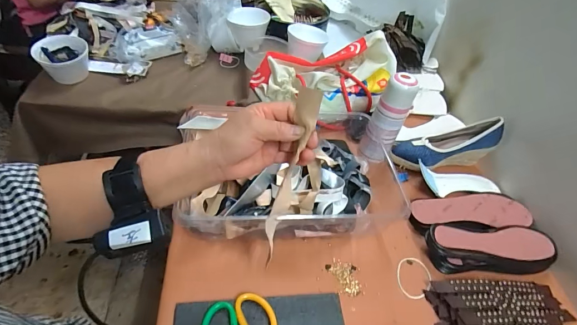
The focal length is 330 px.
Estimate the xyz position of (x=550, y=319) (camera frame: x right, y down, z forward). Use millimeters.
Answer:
(410, 246, 527)

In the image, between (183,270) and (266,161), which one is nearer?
(266,161)

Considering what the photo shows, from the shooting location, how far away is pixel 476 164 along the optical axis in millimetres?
755

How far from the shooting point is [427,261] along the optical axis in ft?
1.981

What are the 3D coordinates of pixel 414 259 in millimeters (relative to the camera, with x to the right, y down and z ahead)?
(225, 173, 592)

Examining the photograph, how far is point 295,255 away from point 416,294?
0.210 meters

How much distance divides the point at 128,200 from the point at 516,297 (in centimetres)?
59.8

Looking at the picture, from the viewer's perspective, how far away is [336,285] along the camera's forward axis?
0.540 m

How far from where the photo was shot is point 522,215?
66.0 cm

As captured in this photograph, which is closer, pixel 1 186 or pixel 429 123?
pixel 1 186

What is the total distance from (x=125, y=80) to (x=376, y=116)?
67.5 centimetres

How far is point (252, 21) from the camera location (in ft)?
2.985

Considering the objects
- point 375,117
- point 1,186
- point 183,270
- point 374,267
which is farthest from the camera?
point 375,117

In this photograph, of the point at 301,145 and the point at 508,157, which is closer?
the point at 301,145

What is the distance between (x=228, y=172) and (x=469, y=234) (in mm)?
469

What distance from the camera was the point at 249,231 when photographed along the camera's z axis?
22.21 inches

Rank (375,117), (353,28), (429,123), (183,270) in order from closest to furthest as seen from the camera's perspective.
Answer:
(183,270) → (375,117) → (429,123) → (353,28)

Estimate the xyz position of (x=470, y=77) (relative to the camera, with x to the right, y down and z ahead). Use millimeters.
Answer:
(460, -217, 832)

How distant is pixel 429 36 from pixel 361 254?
0.695 m

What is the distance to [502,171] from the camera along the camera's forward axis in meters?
0.720

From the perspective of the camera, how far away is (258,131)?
1.076 feet

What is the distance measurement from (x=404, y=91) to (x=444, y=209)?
243 mm

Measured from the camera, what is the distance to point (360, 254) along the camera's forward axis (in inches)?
22.99
